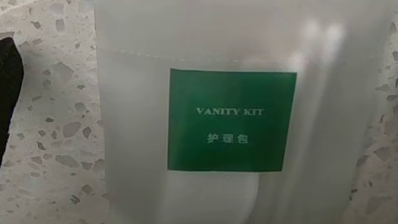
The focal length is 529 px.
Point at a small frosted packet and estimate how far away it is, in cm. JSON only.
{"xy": [238, 114], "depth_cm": 13.2}
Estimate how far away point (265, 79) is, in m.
0.13
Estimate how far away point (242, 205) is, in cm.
14.7
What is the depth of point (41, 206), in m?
0.15
